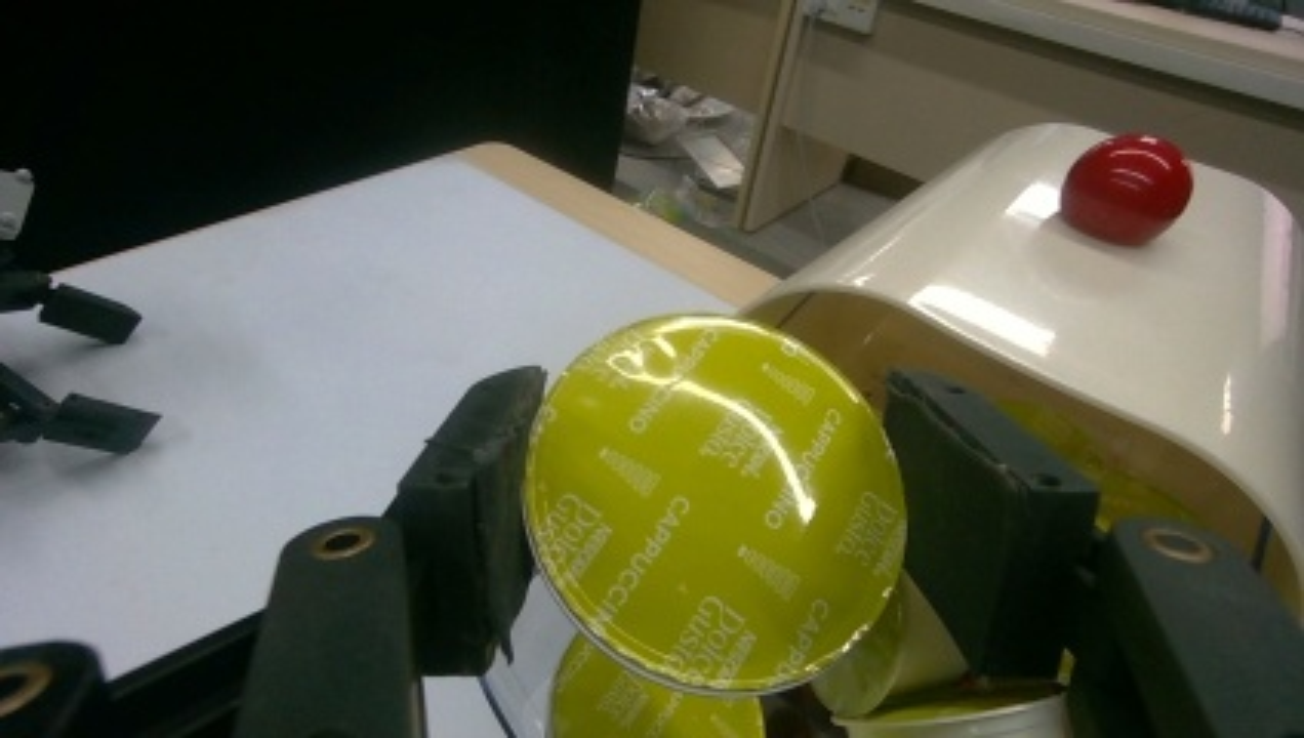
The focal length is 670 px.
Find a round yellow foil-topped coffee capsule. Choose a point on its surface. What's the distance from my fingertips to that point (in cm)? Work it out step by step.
Where the fingertips would meet: pixel (703, 420), depth ~ 11.2 cm
Round yellow foil-topped coffee capsule: pixel (718, 508), depth ~ 8.5 cm
Forward = object depth - fingertip depth = 8.5 - 11.2 = -2.7 cm
Right of the fingertips ~ 0.0 cm
Down from the fingertips ~ 0.9 cm
Straight-line distance = sqrt(forward**2 + right**2 + down**2) = sqrt((-2.7)**2 + 0.0**2 + 0.9**2) = 2.8 cm
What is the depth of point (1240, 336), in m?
0.14
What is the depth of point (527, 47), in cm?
118.9
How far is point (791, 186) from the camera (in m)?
1.93
